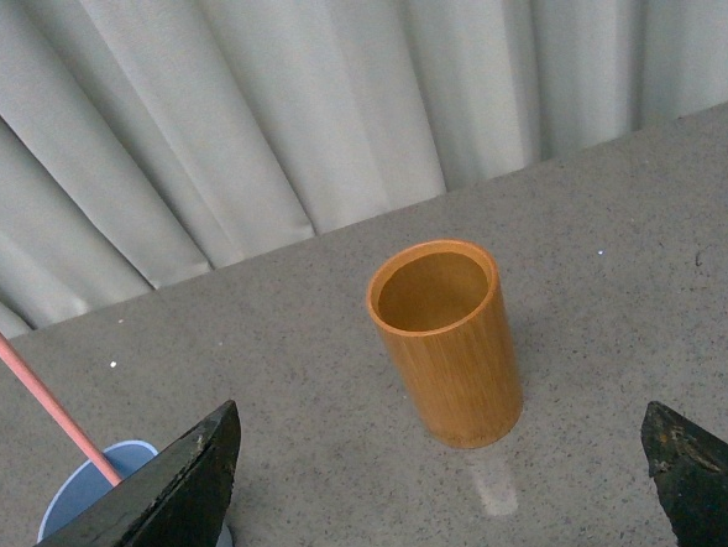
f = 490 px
<question>how far is the blue cup @ [78, 498] off the gripper line vertically in the hand cam</question>
<answer>down 186 millimeters</answer>
<question>How much does the wrist need to advance for the fingertips to be even with the chopstick @ [48, 401]?</question>
<answer>approx. 147 millimeters</answer>
<question>Please find the distance between the holder @ [446, 347] and the gripper's fingertips.</question>
<answer>approx. 184 millimeters</answer>
<question>so is the chopstick @ [48, 401] left of the tool tip or what</question>
<answer>yes</answer>
<question>Is the tool tip left of the blue cup @ [78, 498]?</question>
<answer>no</answer>
<question>Would the gripper still be short of the blue cup @ [78, 498] after advancing 260 millimeters in the direction it points?</question>
<answer>no</answer>
